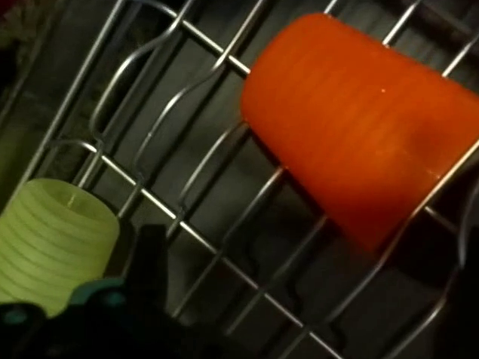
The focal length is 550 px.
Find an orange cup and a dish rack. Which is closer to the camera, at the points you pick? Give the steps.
Orange cup: pixel (367, 124), depth ≈ 19.9 cm
Dish rack: pixel (337, 288), depth ≈ 29.9 cm
Comparison: 19.9 < 29.9
Answer: orange cup
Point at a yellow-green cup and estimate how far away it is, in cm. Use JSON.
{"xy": [42, 253], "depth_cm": 28.0}
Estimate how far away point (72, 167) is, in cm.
33.4
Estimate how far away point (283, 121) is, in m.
0.22
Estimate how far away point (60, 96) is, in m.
0.28
